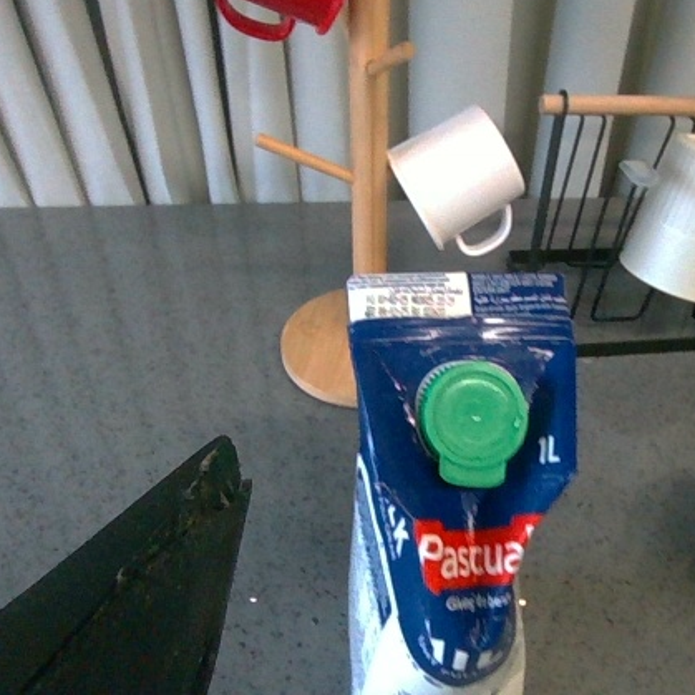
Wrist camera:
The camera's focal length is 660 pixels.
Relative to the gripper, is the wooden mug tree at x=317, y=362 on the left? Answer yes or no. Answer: yes
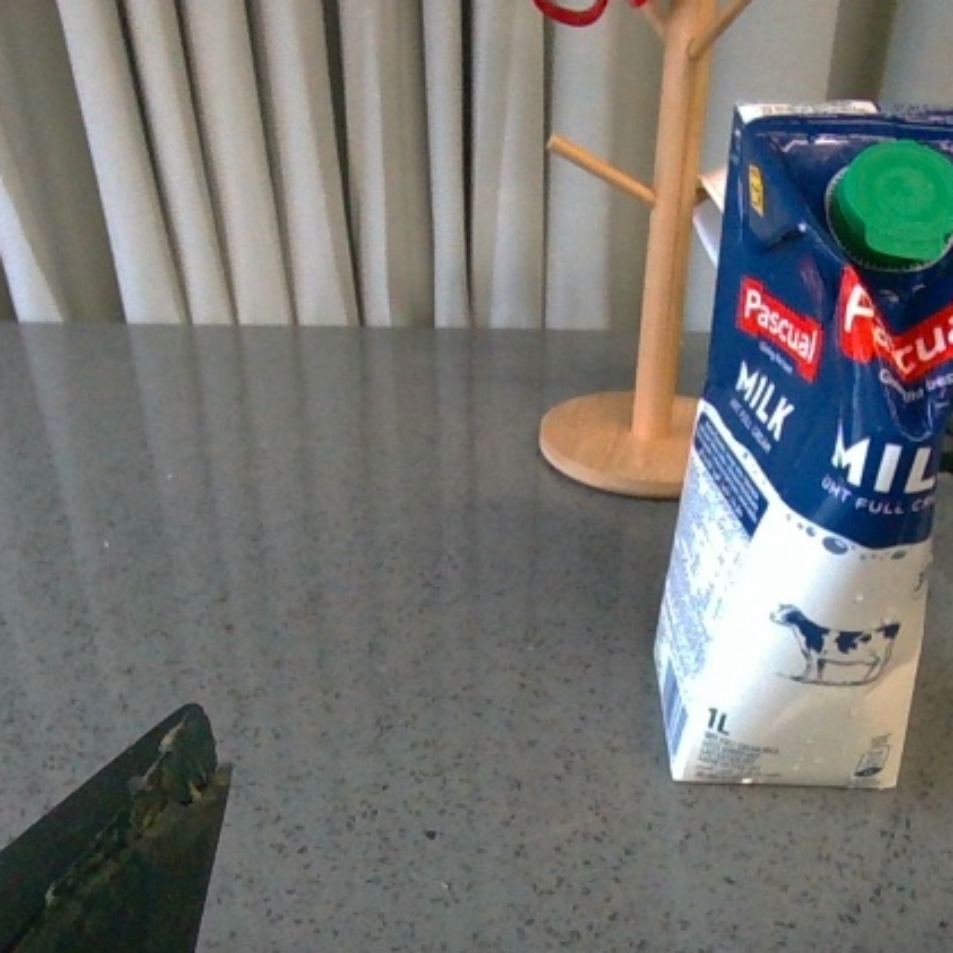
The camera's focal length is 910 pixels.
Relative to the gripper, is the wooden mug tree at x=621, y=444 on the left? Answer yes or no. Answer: no
